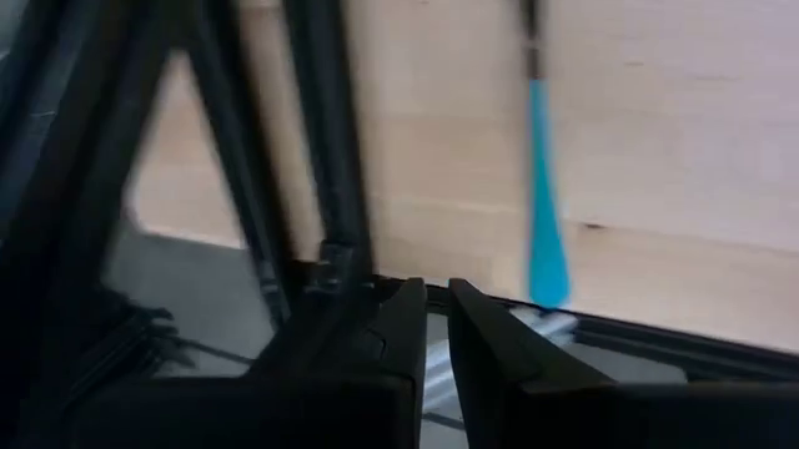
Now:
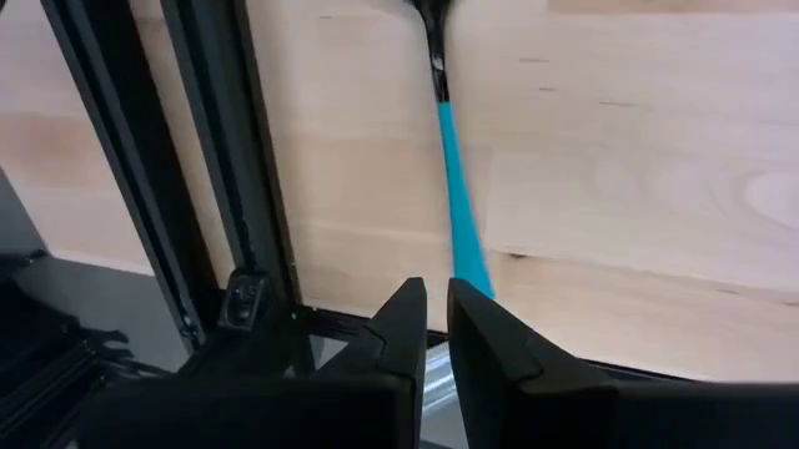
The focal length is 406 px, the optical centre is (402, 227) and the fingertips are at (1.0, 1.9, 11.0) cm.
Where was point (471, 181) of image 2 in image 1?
[555, 157]
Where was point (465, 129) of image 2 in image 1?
[552, 104]
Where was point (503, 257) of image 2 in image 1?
[580, 228]
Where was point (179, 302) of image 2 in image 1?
[261, 272]
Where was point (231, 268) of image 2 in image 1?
[316, 240]
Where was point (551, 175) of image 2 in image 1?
[633, 148]
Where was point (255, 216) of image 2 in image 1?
[344, 191]
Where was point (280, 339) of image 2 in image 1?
[361, 305]
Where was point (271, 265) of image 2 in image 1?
[355, 236]
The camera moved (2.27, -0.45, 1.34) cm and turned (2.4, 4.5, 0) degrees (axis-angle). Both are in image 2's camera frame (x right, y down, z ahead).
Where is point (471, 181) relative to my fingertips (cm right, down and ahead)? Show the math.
Same point in image 1: (555, 157)
Lens distortion: small
Without the rotation = (555, 157) rotated by (-2.4, -4.5, 0) degrees = (519, 176)
Parallax in x = 519 − 471 = 48 px
Pixels from centre = 519 − 402 = 117 px
Depth = (focal length × move right − pixels from centre × move ahead) ÷ parallax = (406 × 2.27 − 117 × 1.34) ÷ 48 = (921.62 − 156.78) ÷ 48 = 764.84 ÷ 48 = 15.9 cm
Right of the camera = (x − centre x) × depth ÷ focal length = (471 − 402) × 15.9 ÷ 406 = 2.7 cm
Down from the camera = (y − centre y) × depth ÷ focal length = (181 − 227) × 15.9 ÷ 406 = -1.8 cm
Offset = (right, down, depth) − fingertips = (2.7, -1.8, 15.9) − (1.0, 1.9, 11.0) = (1.7, -3.7, 4.9) cm
Between the fingers? no
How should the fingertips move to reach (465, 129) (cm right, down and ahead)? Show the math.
Same point in image 1: (552, 104)
Lens distortion: small
Without the rotation = (552, 104) rotated by (-2.4, -4.5, 0) degrees = (515, 125)
Parallax in x = 515 − 465 = 50 px
Pixels from centre = 515 − 402 = 113 px
Depth = (focal length × move right − pixels from centre × move ahead) ÷ parallax = (406 × 2.27 − 113 × 1.34) ÷ 50 = (921.62 − 151.42) ÷ 50 = 770.2 ÷ 50 = 15.4 cm
Right of the camera = (x − centre x) × depth ÷ focal length = (465 − 402) × 15.4 ÷ 406 = 2.4 cm
Down from the camera = (y − centre y) × depth ÷ focal length = (129 − 227) × 15.4 ÷ 406 = -3.7 cm
Offset = (right, down, depth) − fingertips = (2.4, -3.7, 15.4) − (1.0, 1.9, 11.0) = (1.4, -5.6, 4.4) cm
Between the fingers? no
